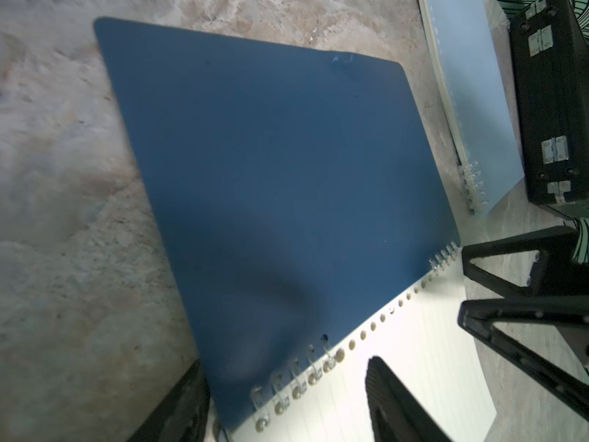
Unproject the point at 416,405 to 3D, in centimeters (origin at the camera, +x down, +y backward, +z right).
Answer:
(4.8, -6.9, 3.4)

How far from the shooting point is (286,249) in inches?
4.74

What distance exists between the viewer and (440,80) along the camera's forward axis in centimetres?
24.3

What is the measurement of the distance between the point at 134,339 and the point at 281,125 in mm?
108

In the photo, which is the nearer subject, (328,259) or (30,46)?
(30,46)

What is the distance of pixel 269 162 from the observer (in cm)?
12.2

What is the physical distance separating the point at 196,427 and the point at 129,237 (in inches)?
2.54

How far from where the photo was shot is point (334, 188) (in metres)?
0.144

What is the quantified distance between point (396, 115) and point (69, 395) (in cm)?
22.8

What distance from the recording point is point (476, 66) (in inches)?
11.61

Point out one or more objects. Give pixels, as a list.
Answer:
- wire spiral (296, 382)

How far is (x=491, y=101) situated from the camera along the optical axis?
12.21 inches

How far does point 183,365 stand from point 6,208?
73 mm

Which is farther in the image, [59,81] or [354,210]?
[354,210]

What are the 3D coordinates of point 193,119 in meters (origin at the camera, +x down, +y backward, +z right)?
(-0.040, -0.104, -0.043)

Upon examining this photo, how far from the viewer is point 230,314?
10.1 cm

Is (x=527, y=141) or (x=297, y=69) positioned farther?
(x=527, y=141)

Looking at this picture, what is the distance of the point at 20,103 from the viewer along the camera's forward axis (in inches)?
3.04
